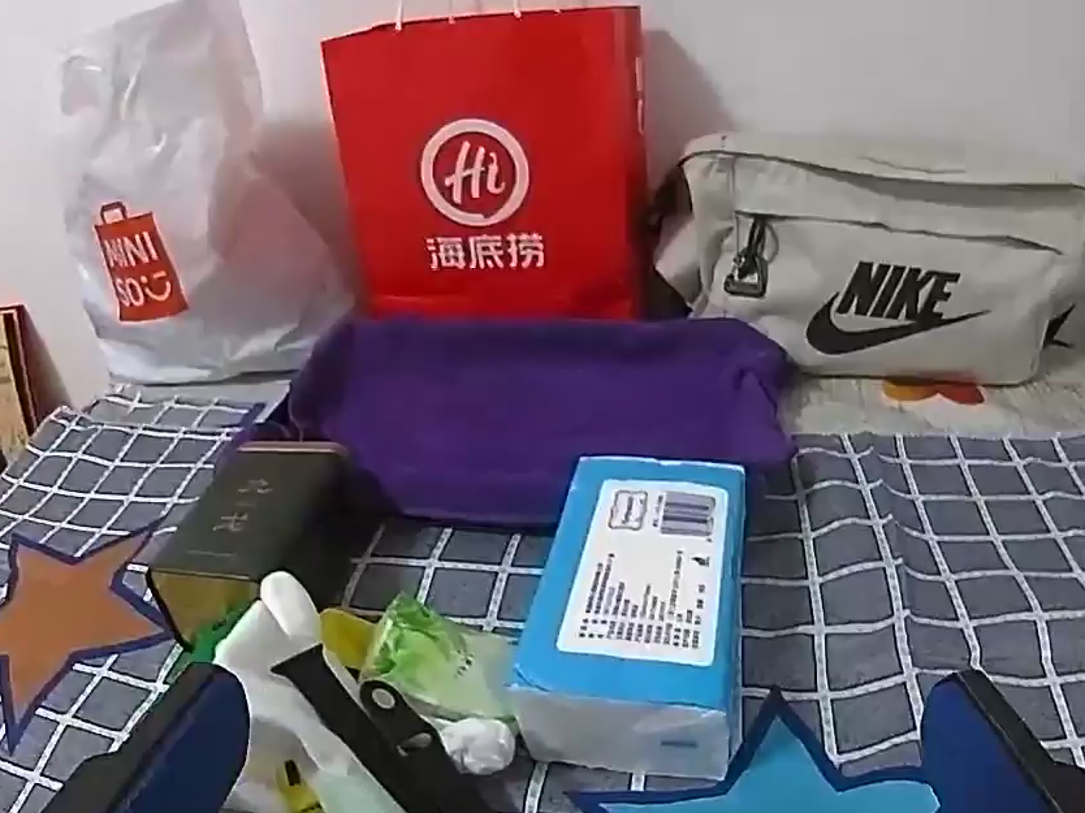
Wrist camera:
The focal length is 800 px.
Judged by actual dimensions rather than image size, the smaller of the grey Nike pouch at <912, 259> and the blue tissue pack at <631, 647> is the blue tissue pack.
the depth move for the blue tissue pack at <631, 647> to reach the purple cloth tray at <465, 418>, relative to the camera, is farther
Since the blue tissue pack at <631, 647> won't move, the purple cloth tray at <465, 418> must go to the right in the image to meet it.
